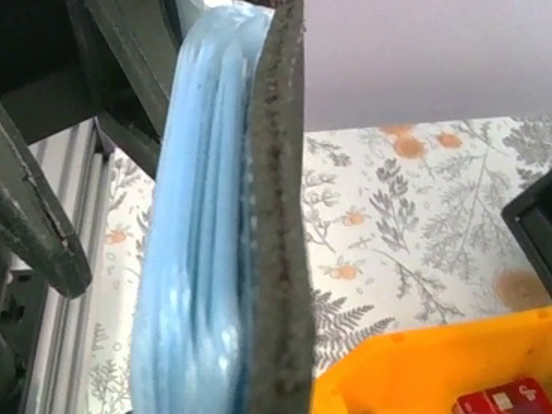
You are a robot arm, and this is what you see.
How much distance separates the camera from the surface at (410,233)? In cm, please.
Roughly 54.7cm.
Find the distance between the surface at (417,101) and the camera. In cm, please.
Roughly 67.9cm.
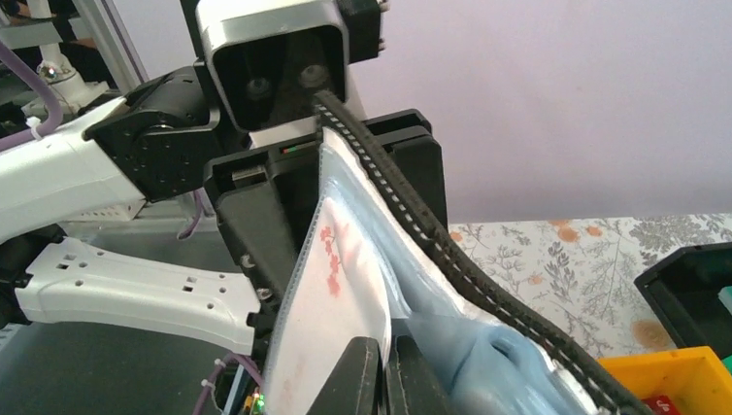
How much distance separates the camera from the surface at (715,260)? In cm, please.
Roughly 46.3cm.
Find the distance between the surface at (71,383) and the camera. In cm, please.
Roughly 51.5cm.
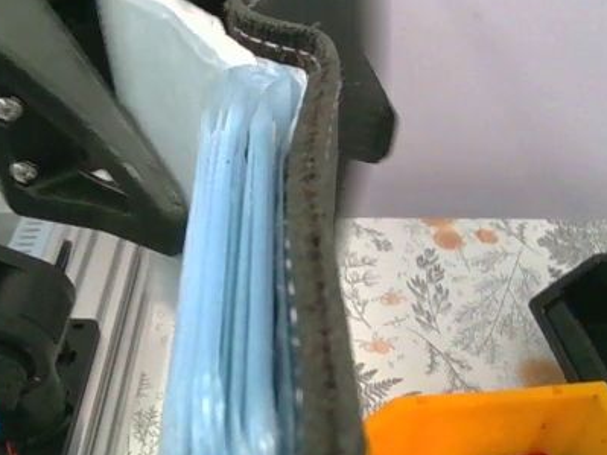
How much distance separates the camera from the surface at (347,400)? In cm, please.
Roughly 5.4cm.
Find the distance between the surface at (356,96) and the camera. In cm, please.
Roughly 18.2cm.
